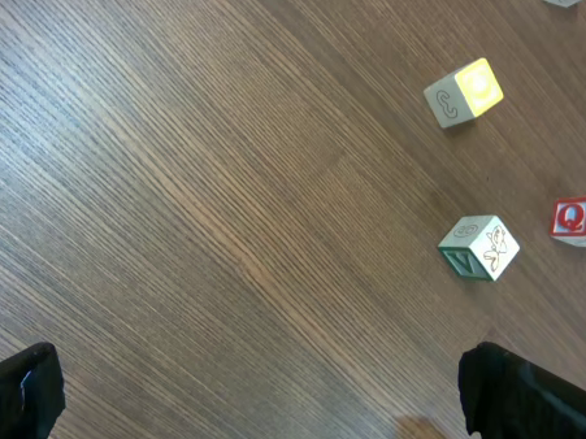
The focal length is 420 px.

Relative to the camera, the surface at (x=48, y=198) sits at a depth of 20.4 cm.
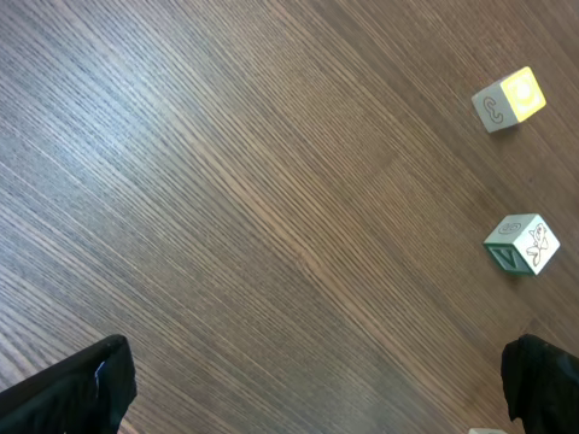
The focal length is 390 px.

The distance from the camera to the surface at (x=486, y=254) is 27.2 cm.
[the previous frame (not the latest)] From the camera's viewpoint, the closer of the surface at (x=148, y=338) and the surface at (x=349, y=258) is the surface at (x=148, y=338).
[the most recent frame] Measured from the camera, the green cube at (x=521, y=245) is 24.4 cm away.
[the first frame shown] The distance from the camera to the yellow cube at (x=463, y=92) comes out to 26.8 cm.
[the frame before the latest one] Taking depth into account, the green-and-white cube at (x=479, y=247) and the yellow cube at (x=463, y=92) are 9.7 cm apart.
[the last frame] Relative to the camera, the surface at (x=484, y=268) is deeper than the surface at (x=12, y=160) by 6.1 cm.
